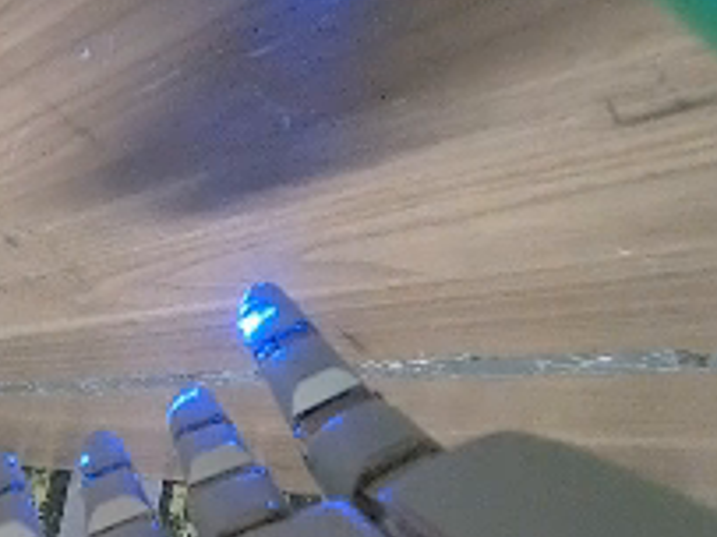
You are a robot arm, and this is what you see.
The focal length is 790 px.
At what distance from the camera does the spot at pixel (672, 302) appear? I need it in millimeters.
279
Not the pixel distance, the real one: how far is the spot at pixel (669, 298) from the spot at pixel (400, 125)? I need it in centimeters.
11.1
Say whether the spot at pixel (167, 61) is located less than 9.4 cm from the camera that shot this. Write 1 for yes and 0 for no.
0
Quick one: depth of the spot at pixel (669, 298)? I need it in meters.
0.278
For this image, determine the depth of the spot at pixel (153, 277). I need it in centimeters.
31.2
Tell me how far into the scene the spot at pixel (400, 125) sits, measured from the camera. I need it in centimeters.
21.1
